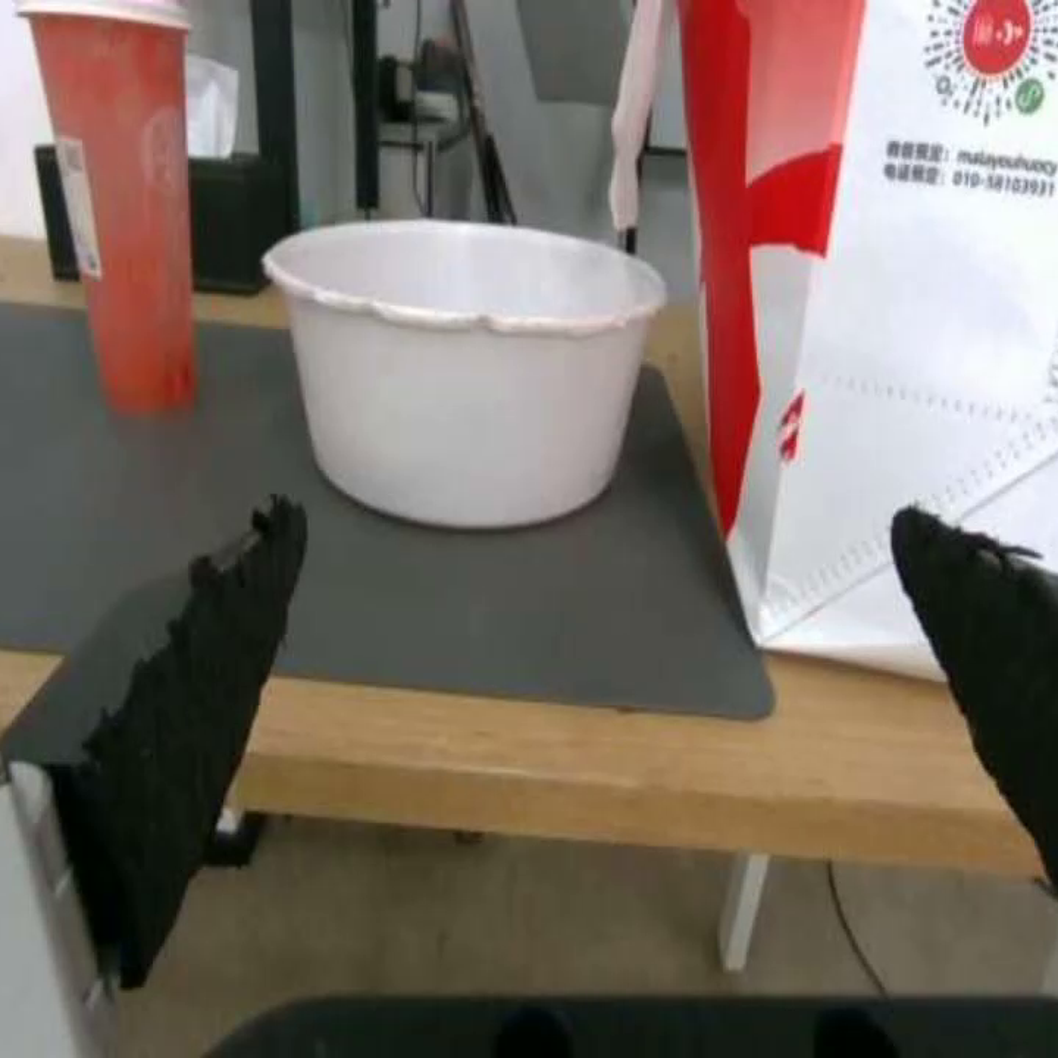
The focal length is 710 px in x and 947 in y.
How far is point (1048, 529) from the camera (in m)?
0.30
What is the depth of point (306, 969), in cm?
106.8
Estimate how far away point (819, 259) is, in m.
0.28
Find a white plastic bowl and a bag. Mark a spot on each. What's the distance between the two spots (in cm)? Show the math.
White plastic bowl: pixel (468, 366), depth ≈ 34.7 cm
Bag: pixel (1010, 326), depth ≈ 28.2 cm
Offset in the image plane ≈ 22.3 cm
Depth offset = 34.7 - 28.2 = 6.5 cm
Distance = √(offset in the image plane² + depth offset²) = √(22.3² + 6.5²) = 23.2 cm
